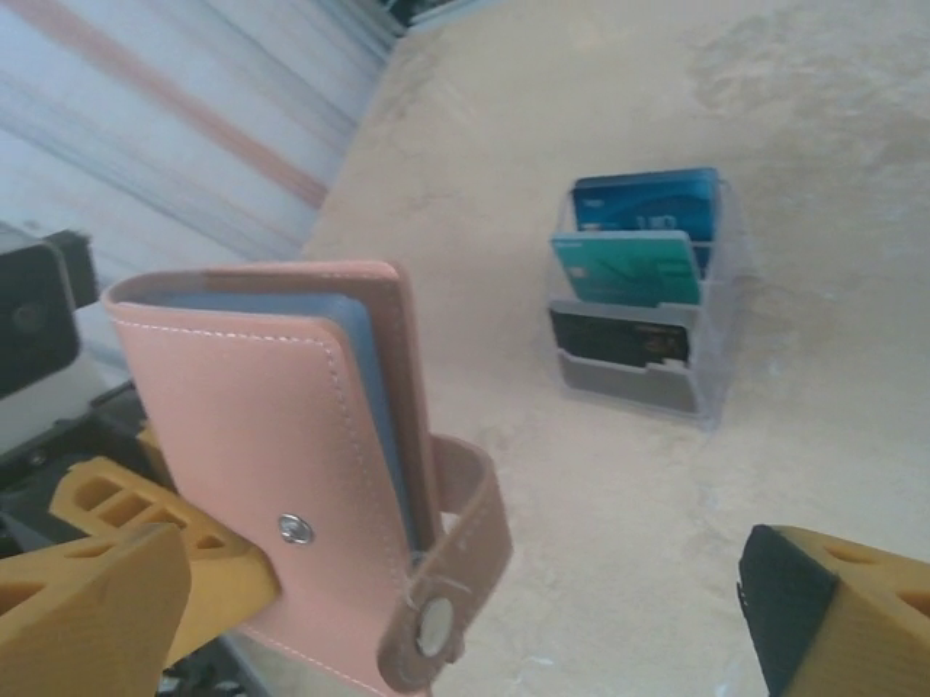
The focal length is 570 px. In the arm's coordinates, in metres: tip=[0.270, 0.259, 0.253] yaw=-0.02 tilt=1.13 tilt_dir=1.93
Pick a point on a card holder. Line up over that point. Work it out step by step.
Card holder: pixel (276, 436)
Spot straight below the gripper: (802, 629)
Gap right in the picture: about -0.035 m
Gap up in the picture: about 0.024 m
Picture right, in the arm's axes = (cos(yaw), sin(yaw)) = (cos(-0.02), sin(-0.02)) = (1.000, -0.020)
Picture up, in the arm's axes = (-sin(yaw), cos(yaw)) = (0.020, 1.000)
Move = gap right * picture right + gap up * picture up = -0.035 * (1.000, -0.020) + 0.024 * (0.020, 1.000) = (-0.035, 0.025) m
New position = tip + move = (0.270, 0.259) + (-0.035, 0.025) = (0.235, 0.284) m
Length of the move = sqrt((-0.035)^2 + 0.025^2) = 0.043 m
Lined up before moving (within 0.02 m)? 0.043 >= 0.02, so no
